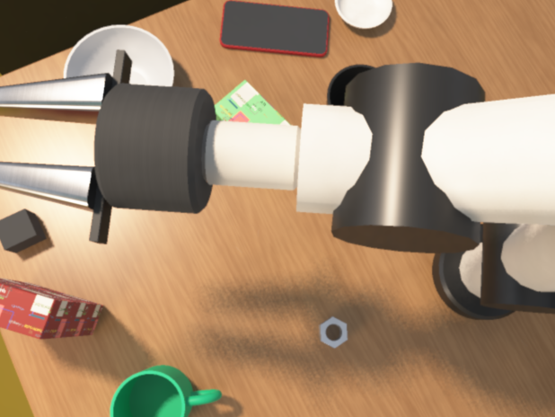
Can you tell how far the spot at pixel 240,171 is from the camera, in centimeters? Answer: 33.0cm
please estimate depth for the bowl at 363,2
Measure in centimeters. Answer: 75.8cm
Can you tell if the spot at pixel 427,55 is closer to the camera than the mug at 154,405? Write 1 for yes and 0 for no. Answer: 0
Estimate depth: the box at 22,306. Measure in centimeters. Answer: 50.4cm
Which of the spot at pixel 145,158 and the block at 19,231 is at the front, depth-wise? Answer: the spot at pixel 145,158
When you look at this photo, can you tell me which of the two, the spot at pixel 552,279 or the spot at pixel 437,255, is positioned farther away from the camera that took it? Answer: the spot at pixel 437,255
From this vantage point, how far off is the spot at pixel 112,415, in centimeters? Answer: 56.5cm
